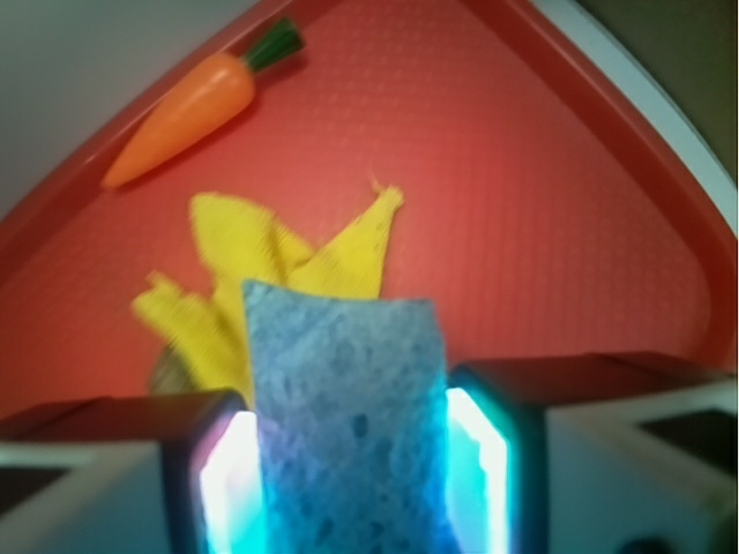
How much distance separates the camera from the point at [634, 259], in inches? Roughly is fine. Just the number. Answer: 7
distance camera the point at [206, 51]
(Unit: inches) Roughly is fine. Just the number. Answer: 8
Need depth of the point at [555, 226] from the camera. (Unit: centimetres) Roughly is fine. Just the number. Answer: 19
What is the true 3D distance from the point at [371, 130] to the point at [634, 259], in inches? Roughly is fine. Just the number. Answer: 6
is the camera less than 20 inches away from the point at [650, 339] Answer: Yes.
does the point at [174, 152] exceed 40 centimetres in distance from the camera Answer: No.
